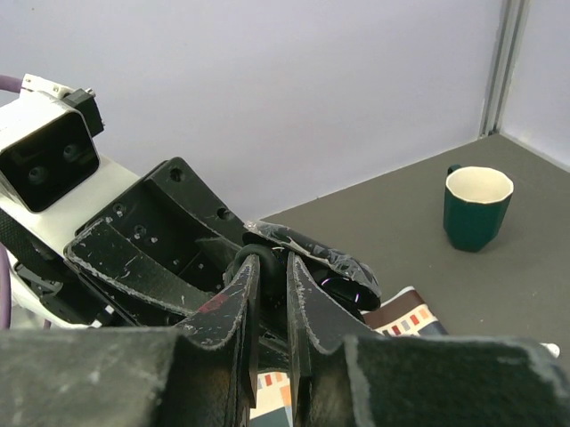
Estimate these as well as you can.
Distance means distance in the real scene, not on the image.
the point at (419, 385)–the point at (174, 226) distance = 18 cm
the point at (517, 144) / the point at (510, 171) distance = 10 cm
the point at (232, 342) distance from the point at (270, 84) = 59 cm
nearest pick (the point at (12, 206), the point at (517, 144)) = The point at (12, 206)
measured depth of the point at (419, 385) = 3 cm
depth diff the point at (510, 171) - the point at (232, 342) = 59 cm
the point at (270, 84) camera depth = 60 cm
